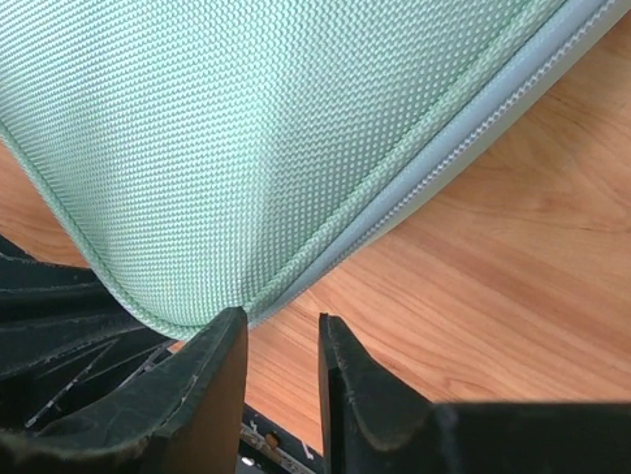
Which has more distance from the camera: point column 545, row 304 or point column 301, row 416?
point column 301, row 416

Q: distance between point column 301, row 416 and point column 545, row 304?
approx. 133 millimeters

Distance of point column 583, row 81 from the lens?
approx. 186 millimeters

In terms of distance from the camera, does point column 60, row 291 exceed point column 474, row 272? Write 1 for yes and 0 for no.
0

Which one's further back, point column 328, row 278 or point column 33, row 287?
point column 328, row 278

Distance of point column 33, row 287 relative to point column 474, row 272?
approx. 159 millimeters

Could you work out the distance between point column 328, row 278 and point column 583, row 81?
approx. 126 millimeters

